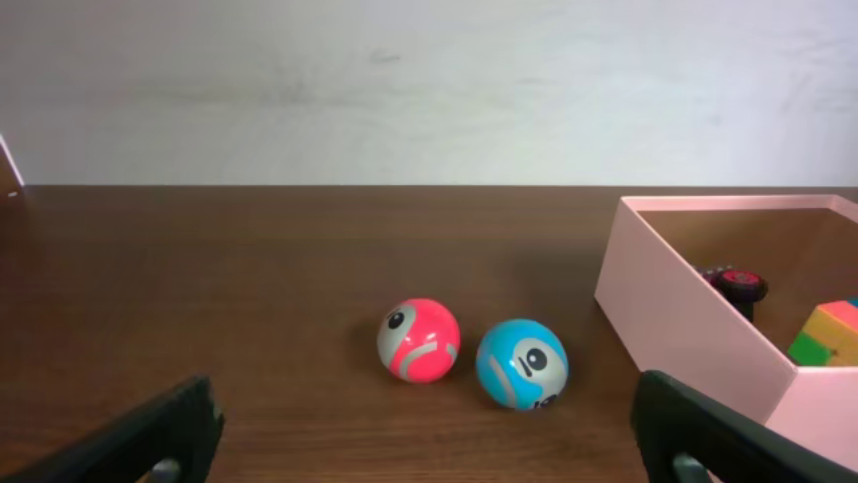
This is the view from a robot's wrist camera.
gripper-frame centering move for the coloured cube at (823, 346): 28.4 cm to the right, 13.2 cm down
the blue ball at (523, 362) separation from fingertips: 18.6 cm
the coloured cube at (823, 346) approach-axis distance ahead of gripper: 17.6 cm
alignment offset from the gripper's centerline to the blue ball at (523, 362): 5.7 cm to the right, 11.2 cm down
